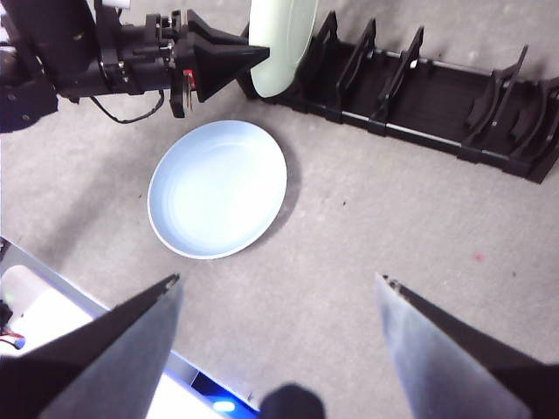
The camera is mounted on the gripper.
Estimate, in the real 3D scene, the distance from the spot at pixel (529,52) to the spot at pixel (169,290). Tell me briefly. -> Between the spot at pixel (529,52) and the spot at pixel (169,290), the distance is 54.6cm.
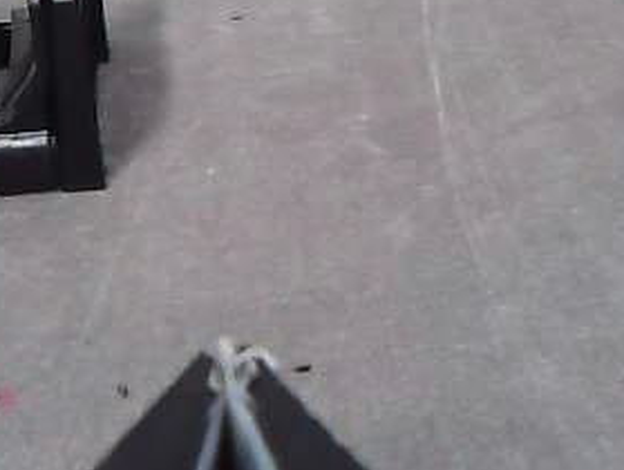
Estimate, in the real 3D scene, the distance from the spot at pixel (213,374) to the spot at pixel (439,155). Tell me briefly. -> Between the spot at pixel (213,374) and the spot at pixel (439,155), the distance is 27.5cm.
